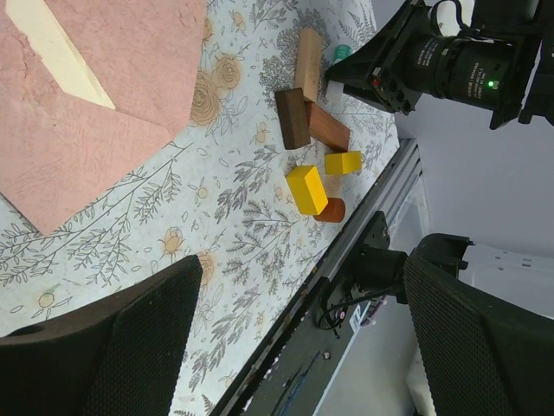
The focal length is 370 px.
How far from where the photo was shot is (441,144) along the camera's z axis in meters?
0.691

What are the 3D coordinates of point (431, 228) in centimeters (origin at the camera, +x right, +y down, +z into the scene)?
(35.3, 4.6, 82.2)

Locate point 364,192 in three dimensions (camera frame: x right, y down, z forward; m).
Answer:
(0.131, -0.023, 0.545)

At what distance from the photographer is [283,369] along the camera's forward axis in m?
0.409

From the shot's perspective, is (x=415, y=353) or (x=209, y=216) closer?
(x=209, y=216)

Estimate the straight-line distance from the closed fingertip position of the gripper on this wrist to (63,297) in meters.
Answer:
0.170

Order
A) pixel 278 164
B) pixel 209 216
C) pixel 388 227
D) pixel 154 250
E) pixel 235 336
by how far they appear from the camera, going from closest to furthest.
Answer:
pixel 154 250 < pixel 209 216 < pixel 235 336 < pixel 278 164 < pixel 388 227

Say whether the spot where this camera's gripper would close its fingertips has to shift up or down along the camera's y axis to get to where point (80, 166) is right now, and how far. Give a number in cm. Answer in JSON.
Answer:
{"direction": "up", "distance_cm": 4.6}

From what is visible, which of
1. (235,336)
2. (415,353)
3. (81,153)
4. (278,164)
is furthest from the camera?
(415,353)

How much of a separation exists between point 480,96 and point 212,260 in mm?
281

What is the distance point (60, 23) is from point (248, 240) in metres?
0.216

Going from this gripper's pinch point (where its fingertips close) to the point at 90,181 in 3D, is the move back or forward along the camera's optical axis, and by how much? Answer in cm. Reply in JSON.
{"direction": "forward", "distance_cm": 9.7}

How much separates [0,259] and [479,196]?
0.752 metres

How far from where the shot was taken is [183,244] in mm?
304

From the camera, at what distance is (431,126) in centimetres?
68.0

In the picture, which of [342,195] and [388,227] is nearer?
[342,195]

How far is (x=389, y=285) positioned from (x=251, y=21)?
351 mm

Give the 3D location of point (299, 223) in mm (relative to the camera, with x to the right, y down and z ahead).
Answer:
(26, 17, 424)

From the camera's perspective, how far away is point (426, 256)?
0.437 metres

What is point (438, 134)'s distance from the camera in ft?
2.239

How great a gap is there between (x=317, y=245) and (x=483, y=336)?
376mm

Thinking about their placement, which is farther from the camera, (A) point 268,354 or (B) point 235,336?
(A) point 268,354

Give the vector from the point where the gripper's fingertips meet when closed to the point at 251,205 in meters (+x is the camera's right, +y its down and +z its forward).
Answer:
(-0.035, -0.022, 0.213)

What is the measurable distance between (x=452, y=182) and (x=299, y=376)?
50.8cm

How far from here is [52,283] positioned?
232 mm

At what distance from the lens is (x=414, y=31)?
0.361 m

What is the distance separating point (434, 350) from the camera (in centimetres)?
11.2
